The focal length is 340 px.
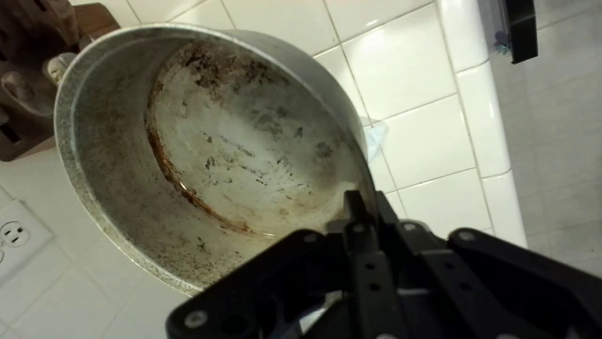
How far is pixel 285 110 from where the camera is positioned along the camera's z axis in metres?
0.19

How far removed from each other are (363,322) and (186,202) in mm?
179

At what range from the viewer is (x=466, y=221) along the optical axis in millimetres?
520

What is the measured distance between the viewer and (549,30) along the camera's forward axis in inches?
41.23

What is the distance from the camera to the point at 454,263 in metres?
0.10

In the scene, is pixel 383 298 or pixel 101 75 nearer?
pixel 383 298

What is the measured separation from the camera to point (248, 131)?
0.20 meters

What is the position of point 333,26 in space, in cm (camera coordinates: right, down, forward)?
(3.5, -17.4, 41.2)

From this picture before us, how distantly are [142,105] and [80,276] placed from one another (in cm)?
45.6

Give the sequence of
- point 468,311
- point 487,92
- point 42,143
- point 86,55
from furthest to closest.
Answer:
point 487,92, point 42,143, point 86,55, point 468,311

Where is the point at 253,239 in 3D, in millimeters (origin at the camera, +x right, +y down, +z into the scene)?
(-33, 45, 228)

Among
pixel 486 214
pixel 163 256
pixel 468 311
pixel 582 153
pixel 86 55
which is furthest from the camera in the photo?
pixel 582 153

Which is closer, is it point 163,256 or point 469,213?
point 163,256

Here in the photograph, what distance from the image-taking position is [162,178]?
22.0 centimetres

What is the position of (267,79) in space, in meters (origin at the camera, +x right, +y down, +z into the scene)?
(-0.019, -0.048, 0.178)

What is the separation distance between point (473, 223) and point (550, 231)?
1126 millimetres

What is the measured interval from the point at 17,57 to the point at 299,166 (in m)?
0.26

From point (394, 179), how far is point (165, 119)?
0.37m

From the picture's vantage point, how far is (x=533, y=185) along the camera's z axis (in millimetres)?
1286

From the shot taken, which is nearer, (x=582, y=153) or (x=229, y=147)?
(x=229, y=147)

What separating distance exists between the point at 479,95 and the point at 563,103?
3.184 feet

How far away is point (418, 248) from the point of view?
0.367 ft

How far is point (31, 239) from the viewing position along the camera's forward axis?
47.5 centimetres
